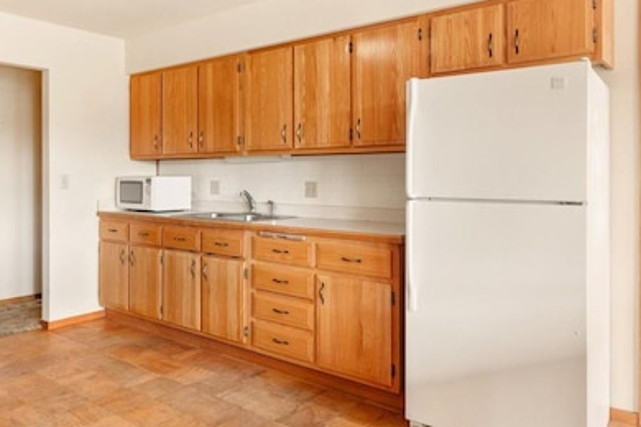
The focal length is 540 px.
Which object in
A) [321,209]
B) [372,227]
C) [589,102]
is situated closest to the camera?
[589,102]

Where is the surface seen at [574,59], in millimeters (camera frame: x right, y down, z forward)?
(1158, -701, 2532)

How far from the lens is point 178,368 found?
3.44 meters

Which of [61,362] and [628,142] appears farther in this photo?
[61,362]

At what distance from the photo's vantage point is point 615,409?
274 centimetres

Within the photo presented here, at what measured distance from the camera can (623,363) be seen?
2.71m

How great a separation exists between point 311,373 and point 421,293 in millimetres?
1090

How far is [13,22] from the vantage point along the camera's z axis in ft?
13.0

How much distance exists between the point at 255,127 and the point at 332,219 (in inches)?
32.6

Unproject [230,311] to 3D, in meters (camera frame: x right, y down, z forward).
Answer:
(-0.59, 0.64, 3.56)

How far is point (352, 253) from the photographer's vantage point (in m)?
2.96

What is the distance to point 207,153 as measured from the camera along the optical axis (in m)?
4.11

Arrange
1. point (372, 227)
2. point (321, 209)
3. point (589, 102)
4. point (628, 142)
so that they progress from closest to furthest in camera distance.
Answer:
point (589, 102)
point (628, 142)
point (372, 227)
point (321, 209)

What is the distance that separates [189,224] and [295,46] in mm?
1408

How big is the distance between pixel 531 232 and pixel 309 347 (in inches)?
58.5

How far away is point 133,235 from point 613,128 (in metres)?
3.35

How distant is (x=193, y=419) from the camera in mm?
2708

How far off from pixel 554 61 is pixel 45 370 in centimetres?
337

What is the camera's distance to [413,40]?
299 centimetres

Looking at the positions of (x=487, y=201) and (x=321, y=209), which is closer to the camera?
(x=487, y=201)

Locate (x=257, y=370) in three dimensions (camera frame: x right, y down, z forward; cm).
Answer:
(-40, 100, 343)

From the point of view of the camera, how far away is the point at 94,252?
4.58 meters
